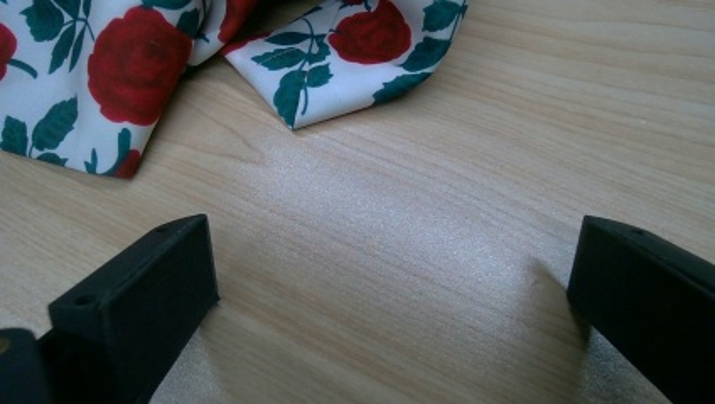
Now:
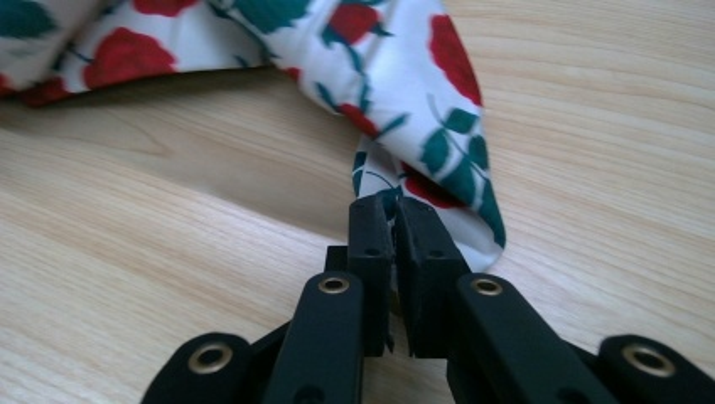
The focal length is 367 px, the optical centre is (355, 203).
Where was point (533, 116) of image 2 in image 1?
[702, 131]
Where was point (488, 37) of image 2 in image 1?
[633, 24]
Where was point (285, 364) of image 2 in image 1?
on the gripper
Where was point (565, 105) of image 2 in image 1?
out of view
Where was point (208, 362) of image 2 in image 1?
on the gripper
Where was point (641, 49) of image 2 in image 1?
out of view
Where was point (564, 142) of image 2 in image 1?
out of view
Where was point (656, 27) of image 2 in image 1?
out of view
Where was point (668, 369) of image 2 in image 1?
on the gripper
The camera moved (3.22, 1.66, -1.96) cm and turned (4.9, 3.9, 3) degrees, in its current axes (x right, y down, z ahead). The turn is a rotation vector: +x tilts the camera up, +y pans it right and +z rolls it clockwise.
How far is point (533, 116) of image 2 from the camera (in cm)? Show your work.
Match in image 1: (702, 131)
Lens distortion: small
Without the rotation = (702, 131) rotated by (-4.9, -3.9, -3) degrees = (650, 150)
Disparity in x = 650 - 533 = 117 px
Pixels from centre = 650 - 355 = 295 px
Depth = (focal length * move right - pixels from centre * move ahead) / disparity = (367 * 3.22 - 295 * (-1.96)) / 117 = (1181.74 - (-578.2)) / 117 = 1759.94 / 117 = 15.0 cm
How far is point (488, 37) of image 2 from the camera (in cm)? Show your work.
Match in image 1: (633, 24)
Lens distortion: small
Without the rotation = (633, 24) rotated by (-4.9, -3.9, -3) degrees = (578, 56)
Disparity in x = 578 - 488 = 90 px
Pixels from centre = 578 - 355 = 223 px
Depth = (focal length * move right - pixels from centre * move ahead) / disparity = (367 * 3.22 - 223 * (-1.96)) / 90 = (1181.74 - (-437.08)) / 90 = 1618.82 / 90 = 18.0 cm
